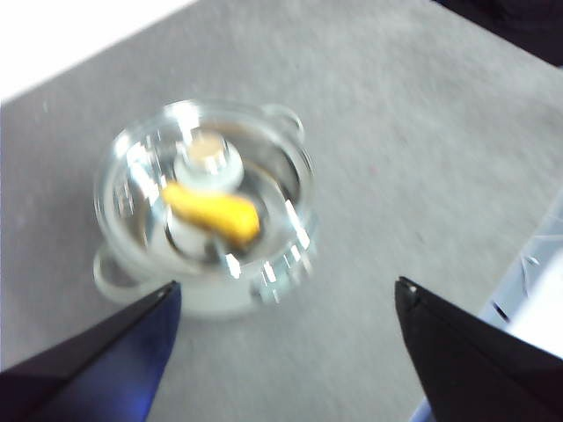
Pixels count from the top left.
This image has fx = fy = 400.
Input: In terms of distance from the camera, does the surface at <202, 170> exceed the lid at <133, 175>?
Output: Nope.
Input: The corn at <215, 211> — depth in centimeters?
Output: 48.8 cm.
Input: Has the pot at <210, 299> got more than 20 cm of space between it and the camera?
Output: Yep.
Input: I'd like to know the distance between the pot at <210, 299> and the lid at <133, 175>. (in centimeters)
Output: 16.7 cm.
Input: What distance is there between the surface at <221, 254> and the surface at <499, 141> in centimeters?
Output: 50.5 cm.
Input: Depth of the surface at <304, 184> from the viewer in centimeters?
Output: 46.5 cm.
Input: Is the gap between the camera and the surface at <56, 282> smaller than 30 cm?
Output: Nope.
